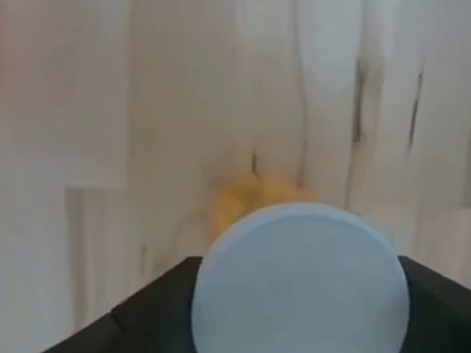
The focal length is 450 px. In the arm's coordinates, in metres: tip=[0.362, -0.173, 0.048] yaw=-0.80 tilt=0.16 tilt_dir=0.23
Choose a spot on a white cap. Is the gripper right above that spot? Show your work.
White cap: pixel (299, 313)
Where the gripper would land: (296, 273)
Offset right in the picture ≈ -0.003 m
Offset up in the picture ≈ 0.000 m
Picture right, in the arm's axes = (cos(yaw), sin(yaw)) = (cos(-0.80), sin(-0.80)) = (0.697, -0.717)
Picture up, in the arm's axes = (-sin(yaw), cos(yaw)) = (0.717, 0.697)
Move = offset right × picture right + offset up × picture up = -0.003 × (0.697, -0.717) + 0.000 × (0.717, 0.697) = (-0.002, 0.002) m
Target = tip + move = (0.362, -0.173) + (-0.002, 0.002) = (0.360, -0.171) m
Length of the move = √((-0.002)² + 0.002²) = 0.003 m
Lined up (within 0.02 m)? 0.003 < 0.02, so yes
